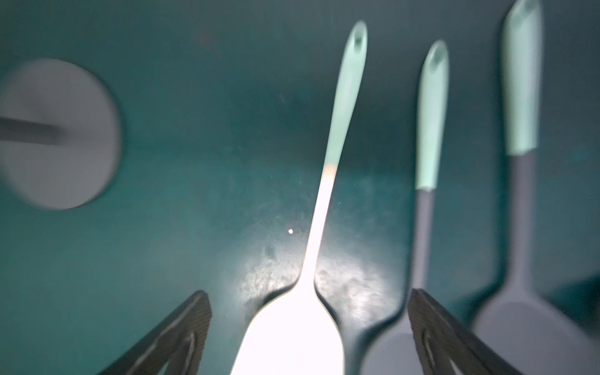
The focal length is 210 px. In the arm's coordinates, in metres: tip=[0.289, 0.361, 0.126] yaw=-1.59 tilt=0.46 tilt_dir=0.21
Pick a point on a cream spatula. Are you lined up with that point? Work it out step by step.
Cream spatula: pixel (312, 246)
Spot straight below the gripper: (320, 238)
Offset right in the image: about -0.008 m
Offset up in the image: about -0.007 m
Image right, in the arm's axes = (cos(yaw), sin(yaw)) = (cos(-1.59), sin(-1.59)) = (-0.019, -1.000)
Image up, in the arm's axes = (-sin(yaw), cos(yaw)) = (1.000, -0.019)
Move = offset right * image right + offset up * image up = -0.008 * (-0.019, -1.000) + (-0.007) * (1.000, -0.019) = (-0.007, 0.008) m
New position = tip + move = (0.289, 0.361) + (-0.007, 0.008) = (0.282, 0.369) m
Distance to move = sqrt((-0.007)^2 + 0.008^2) = 0.011 m
Lined up (within 0.02 m)? 0.011 < 0.02, so yes
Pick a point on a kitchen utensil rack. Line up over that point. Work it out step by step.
Kitchen utensil rack: pixel (58, 133)
Spot straight below the gripper: (320, 238)
Offset right in the image: about -0.272 m
Offset up in the image: about 0.094 m
Image right, in the arm's axes = (cos(yaw), sin(yaw)) = (cos(-1.59), sin(-1.59)) = (-0.019, -1.000)
Image up, in the arm's axes = (-sin(yaw), cos(yaw)) = (1.000, -0.019)
Move = offset right * image right + offset up * image up = -0.272 * (-0.019, -1.000) + 0.094 * (1.000, -0.019) = (0.099, 0.270) m
New position = tip + move = (0.289, 0.361) + (0.099, 0.270) = (0.388, 0.631) m
Distance to move = sqrt(0.099^2 + 0.270^2) = 0.288 m
Lined up before the move (within 0.02 m)? 0.288 >= 0.02, so no
